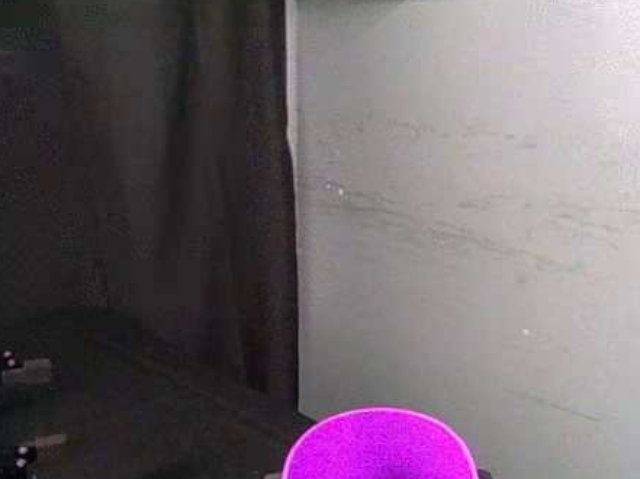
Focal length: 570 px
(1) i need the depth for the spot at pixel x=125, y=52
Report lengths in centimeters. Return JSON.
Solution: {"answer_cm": 84.4}
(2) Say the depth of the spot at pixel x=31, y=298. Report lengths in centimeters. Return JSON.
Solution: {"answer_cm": 85.6}
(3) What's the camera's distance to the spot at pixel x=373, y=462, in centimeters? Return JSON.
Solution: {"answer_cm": 16.0}
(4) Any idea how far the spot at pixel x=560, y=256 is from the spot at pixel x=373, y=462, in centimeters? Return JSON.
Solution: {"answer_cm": 58.7}
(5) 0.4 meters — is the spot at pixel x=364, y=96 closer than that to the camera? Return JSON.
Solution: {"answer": false}
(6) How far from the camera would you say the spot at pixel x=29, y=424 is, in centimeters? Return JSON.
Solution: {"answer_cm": 57.5}
